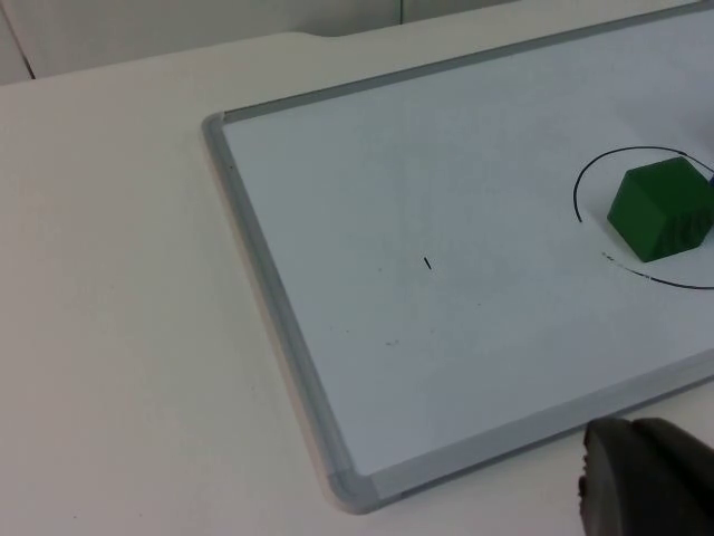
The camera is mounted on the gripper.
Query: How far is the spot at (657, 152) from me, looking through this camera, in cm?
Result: about 58.5 cm
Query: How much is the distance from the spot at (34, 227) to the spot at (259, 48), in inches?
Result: about 11.9 in
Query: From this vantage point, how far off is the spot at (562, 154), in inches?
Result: about 23.0 in
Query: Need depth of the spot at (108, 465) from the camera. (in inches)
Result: about 16.1 in
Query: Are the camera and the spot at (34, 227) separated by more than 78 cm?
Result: nope
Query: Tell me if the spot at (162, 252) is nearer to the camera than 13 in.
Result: nope
